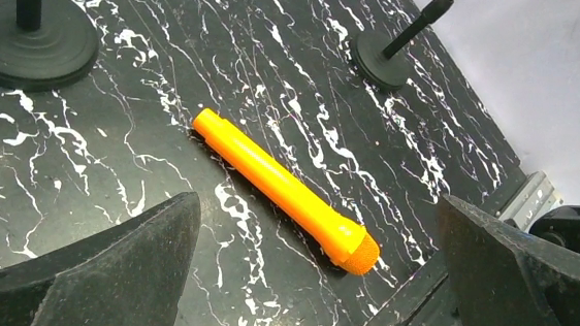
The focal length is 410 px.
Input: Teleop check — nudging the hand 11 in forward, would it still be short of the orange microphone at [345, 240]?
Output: nope
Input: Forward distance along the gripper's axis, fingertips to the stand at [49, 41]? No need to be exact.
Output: 22 cm more.
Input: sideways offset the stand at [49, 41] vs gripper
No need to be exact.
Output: That's 24 cm to the left.
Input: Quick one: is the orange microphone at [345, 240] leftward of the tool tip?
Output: nope
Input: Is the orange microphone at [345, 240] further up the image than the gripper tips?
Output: Nope.
